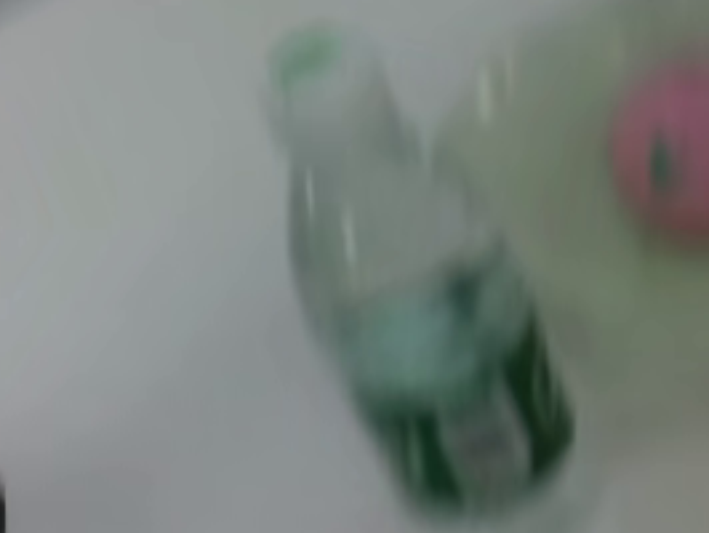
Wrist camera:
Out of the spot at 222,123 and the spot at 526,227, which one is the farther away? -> the spot at 222,123
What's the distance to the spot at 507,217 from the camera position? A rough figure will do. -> approx. 0.56 m
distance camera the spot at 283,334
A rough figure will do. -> approx. 0.61 m
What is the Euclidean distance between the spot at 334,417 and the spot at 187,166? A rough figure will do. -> approx. 0.19 m
